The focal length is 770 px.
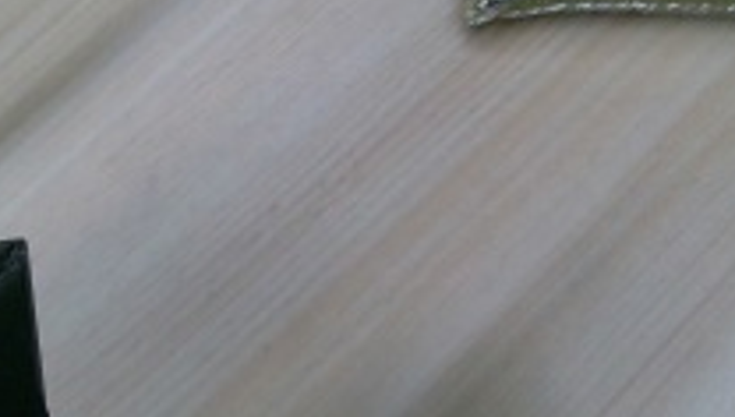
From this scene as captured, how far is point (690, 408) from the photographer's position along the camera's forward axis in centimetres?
14.8

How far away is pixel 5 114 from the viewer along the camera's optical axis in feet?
0.541

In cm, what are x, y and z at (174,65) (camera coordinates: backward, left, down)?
(-17.0, 4.3, -3.2)

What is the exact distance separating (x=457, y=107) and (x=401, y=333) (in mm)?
51

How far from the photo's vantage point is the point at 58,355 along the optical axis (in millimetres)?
149

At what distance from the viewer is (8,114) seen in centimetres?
16.5

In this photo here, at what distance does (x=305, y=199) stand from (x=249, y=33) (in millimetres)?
42

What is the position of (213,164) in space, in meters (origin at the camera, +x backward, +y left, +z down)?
(-0.163, 0.033, -0.009)

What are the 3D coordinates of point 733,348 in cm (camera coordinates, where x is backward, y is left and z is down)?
(-15.2, -7.2, 2.8)

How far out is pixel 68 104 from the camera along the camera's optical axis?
16.6 centimetres

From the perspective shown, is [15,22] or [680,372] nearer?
[680,372]

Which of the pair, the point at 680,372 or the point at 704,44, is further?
the point at 704,44

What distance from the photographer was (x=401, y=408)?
0.148 meters

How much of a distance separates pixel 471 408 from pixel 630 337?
1.37 inches

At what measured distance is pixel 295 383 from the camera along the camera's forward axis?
14.9 centimetres

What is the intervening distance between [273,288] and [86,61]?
0.067 meters

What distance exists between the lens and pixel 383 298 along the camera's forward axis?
154 mm

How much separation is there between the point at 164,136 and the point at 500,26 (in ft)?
0.257

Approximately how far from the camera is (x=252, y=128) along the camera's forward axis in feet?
0.542
